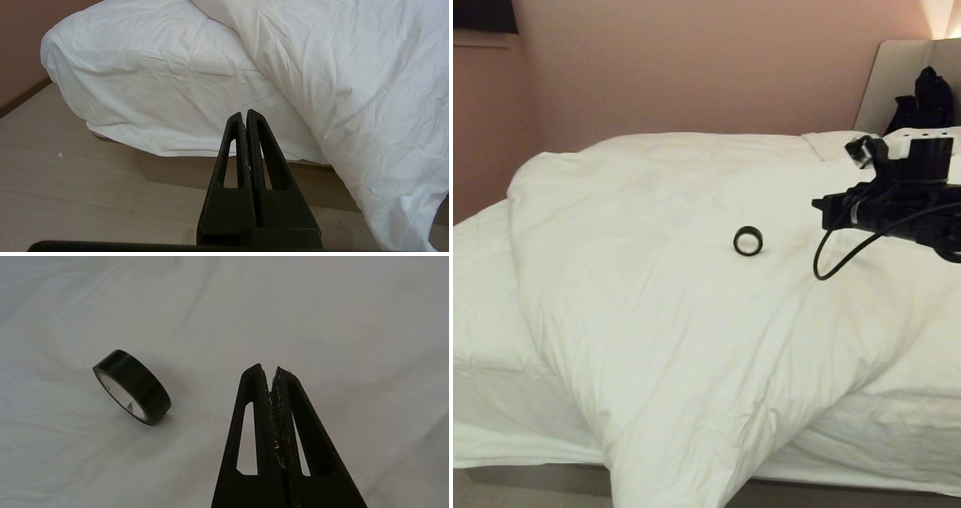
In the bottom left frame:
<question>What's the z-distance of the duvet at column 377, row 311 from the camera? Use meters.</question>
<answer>0.246 meters.</answer>
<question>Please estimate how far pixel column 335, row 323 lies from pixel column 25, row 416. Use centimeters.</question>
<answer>24.3 centimeters.</answer>
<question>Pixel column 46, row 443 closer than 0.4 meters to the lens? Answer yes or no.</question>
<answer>Yes.</answer>
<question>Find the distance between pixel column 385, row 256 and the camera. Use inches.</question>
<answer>10.5 inches.</answer>
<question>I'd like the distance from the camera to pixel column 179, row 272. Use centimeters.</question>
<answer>30.7 centimeters.</answer>
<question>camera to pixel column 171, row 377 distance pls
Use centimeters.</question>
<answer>25.3 centimeters.</answer>
